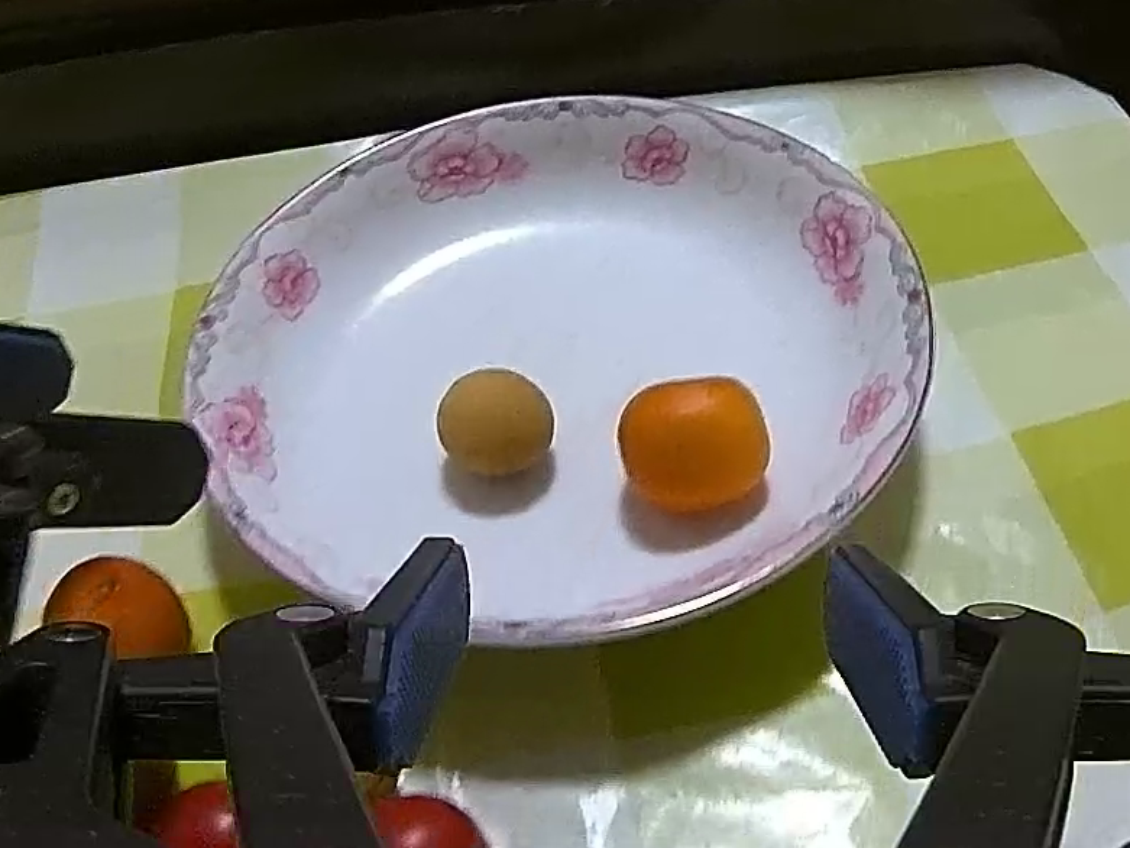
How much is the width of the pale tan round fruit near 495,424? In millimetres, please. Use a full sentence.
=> The width across the pale tan round fruit near 495,424 works out to 27 millimetres.
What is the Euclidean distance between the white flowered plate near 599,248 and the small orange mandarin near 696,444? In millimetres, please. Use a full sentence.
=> The white flowered plate near 599,248 and the small orange mandarin near 696,444 are 96 millimetres apart.
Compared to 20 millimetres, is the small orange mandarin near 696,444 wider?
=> Yes.
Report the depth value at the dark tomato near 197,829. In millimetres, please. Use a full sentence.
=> From the lens, the dark tomato near 197,829 is about 169 millimetres away.
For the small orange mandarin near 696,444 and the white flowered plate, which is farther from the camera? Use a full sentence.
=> Between the small orange mandarin near 696,444 and the white flowered plate, the more distant from the lens is the white flowered plate.
